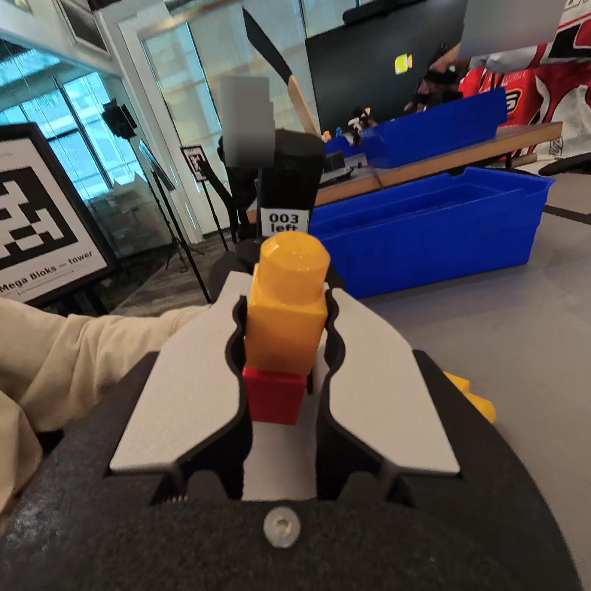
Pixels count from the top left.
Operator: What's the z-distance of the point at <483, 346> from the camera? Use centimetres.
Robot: ~29.5 cm
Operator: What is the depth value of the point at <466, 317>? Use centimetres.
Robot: ~34.3 cm
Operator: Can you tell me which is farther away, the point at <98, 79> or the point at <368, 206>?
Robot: the point at <98, 79>
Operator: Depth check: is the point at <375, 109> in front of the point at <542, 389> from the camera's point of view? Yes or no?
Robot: no
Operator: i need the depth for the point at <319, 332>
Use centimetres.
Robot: ~12.1 cm
